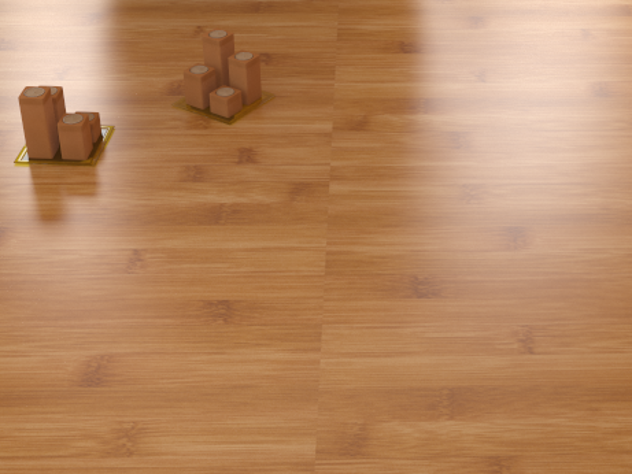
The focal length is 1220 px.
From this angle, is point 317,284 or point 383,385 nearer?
point 383,385

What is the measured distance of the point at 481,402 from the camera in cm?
164

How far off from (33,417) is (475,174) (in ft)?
2.84

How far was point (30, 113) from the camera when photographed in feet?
6.98

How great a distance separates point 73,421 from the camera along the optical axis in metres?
1.63

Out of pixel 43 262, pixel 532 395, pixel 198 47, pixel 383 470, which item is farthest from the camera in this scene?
pixel 198 47

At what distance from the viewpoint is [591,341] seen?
173 centimetres

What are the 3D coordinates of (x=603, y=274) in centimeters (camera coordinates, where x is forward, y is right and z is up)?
(186, 45, -6)

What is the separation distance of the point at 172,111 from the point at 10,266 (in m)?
0.52

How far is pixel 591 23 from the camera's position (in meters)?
2.62

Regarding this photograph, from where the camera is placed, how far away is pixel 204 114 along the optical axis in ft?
7.54

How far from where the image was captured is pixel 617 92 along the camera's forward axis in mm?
2352

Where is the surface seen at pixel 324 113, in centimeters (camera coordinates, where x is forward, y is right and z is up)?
(230, 2, 24)

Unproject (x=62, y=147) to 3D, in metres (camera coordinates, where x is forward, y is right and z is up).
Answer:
(2.16, -0.44, 0.16)

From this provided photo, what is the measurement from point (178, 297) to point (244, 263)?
4.9 inches

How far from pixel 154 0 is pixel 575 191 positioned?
1.15m

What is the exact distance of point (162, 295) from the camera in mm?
1849

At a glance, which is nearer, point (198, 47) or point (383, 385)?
point (383, 385)

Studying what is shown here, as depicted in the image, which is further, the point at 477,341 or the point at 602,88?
the point at 602,88

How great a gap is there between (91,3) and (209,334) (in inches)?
48.1

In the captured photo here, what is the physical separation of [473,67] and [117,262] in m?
0.90

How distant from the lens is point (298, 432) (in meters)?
1.60

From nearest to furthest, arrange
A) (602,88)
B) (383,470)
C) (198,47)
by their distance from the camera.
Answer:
1. (383,470)
2. (602,88)
3. (198,47)
